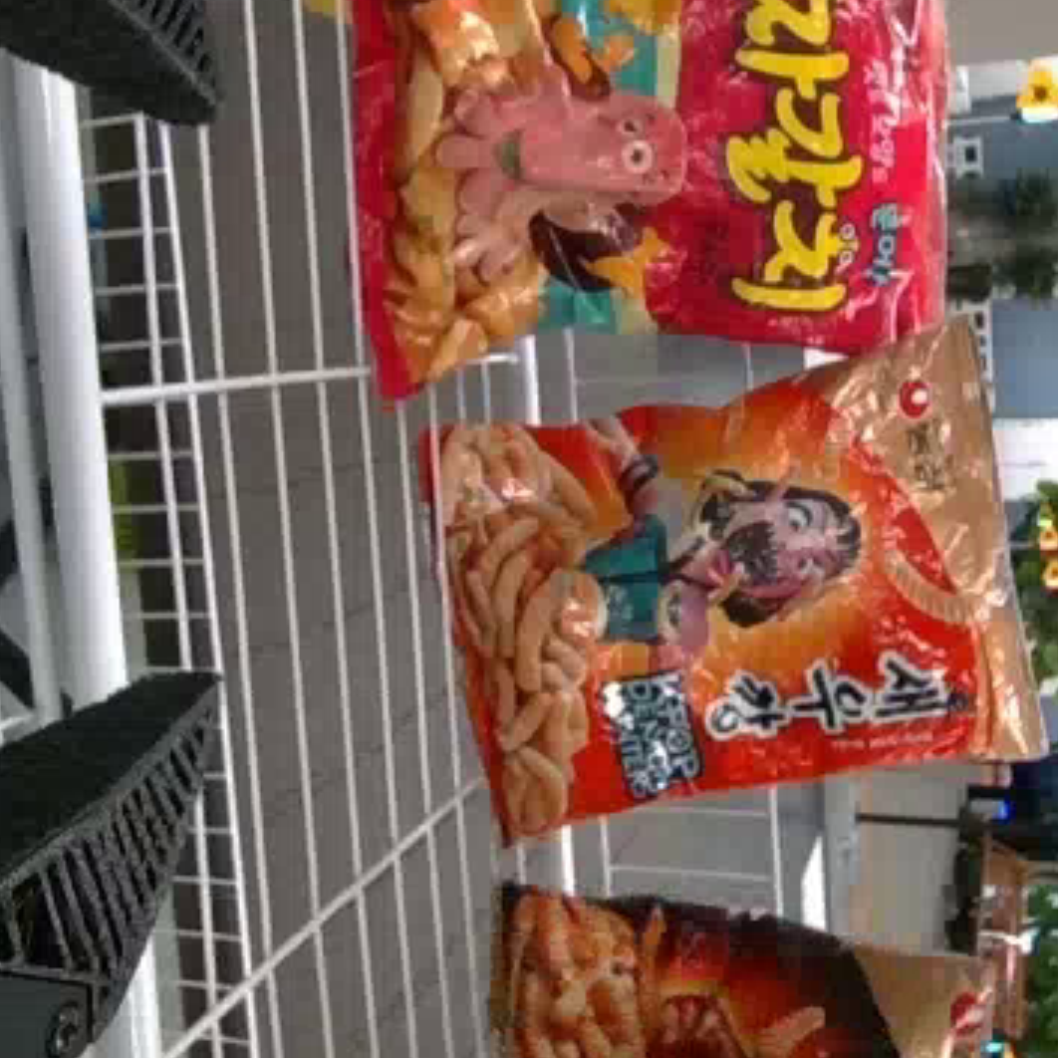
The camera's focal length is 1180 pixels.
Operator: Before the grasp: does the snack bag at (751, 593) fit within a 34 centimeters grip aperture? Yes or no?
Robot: yes
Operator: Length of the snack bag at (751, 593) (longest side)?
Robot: ~20.6 centimeters
